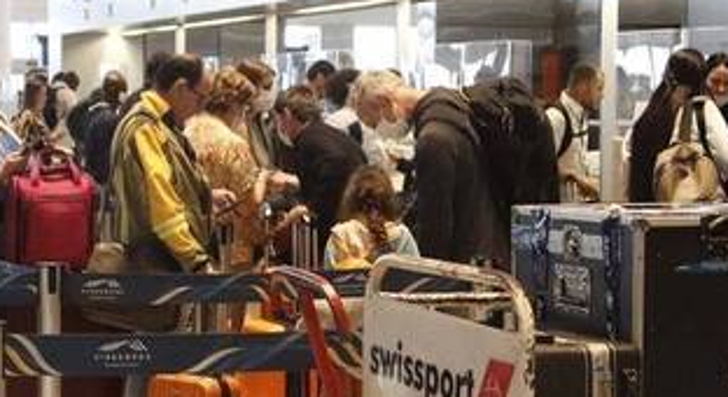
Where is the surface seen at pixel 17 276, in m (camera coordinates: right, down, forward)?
(-1.26, 0.29, 6.97)

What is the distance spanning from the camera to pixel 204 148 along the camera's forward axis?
835cm

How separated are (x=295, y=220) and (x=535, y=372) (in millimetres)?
5219

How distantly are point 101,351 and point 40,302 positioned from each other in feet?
4.04

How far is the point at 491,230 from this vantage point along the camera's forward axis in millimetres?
7310

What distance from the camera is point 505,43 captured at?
14318 millimetres

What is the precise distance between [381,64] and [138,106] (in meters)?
10.00

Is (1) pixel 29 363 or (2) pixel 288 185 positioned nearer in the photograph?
(1) pixel 29 363

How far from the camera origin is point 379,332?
4088 mm

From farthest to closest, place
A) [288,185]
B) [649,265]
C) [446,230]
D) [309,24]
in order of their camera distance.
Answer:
[309,24] → [288,185] → [446,230] → [649,265]

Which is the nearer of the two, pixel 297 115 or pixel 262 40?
pixel 297 115

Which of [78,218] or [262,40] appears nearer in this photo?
[78,218]

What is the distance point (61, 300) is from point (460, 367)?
3.77 m

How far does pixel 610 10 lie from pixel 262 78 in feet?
10.1

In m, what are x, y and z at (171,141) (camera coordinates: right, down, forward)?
(-0.77, -0.23, 7.67)

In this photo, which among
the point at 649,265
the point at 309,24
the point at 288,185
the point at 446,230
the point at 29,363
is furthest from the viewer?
the point at 309,24

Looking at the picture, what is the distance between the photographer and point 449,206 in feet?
23.3

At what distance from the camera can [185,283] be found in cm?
693

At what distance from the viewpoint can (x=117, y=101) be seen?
12.8 metres

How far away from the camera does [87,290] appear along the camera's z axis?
6949mm

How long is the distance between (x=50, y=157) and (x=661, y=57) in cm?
537

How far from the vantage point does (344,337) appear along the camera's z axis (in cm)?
482

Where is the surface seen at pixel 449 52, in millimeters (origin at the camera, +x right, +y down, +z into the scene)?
(674, -1156, 15187)
